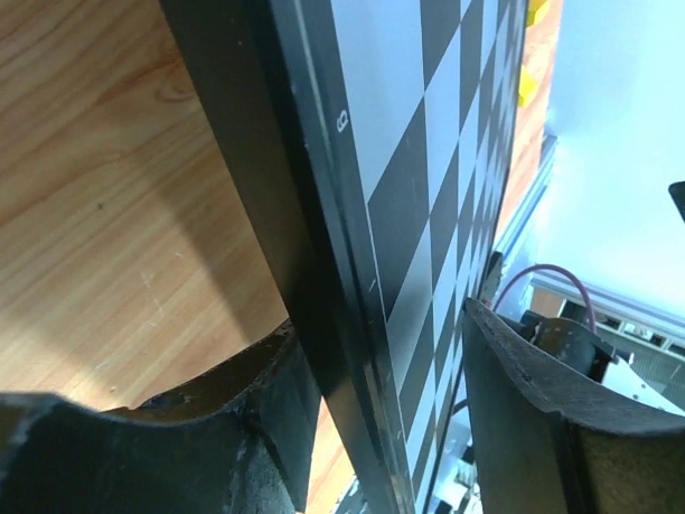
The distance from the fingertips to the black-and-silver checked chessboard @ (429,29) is 3.1 inches.
